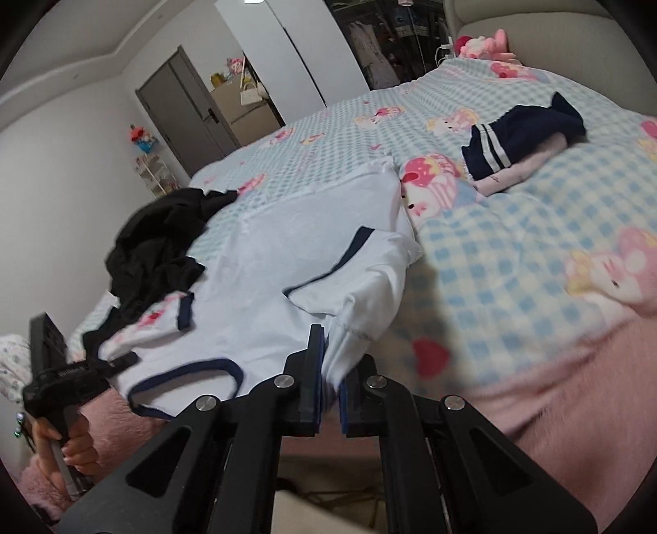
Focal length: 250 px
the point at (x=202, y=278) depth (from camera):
0.43 m.
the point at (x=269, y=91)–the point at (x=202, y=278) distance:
1.98 m.
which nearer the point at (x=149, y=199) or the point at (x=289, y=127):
The point at (x=289, y=127).
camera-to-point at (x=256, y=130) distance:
2.02 m.
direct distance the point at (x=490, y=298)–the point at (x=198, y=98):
3.17 m.
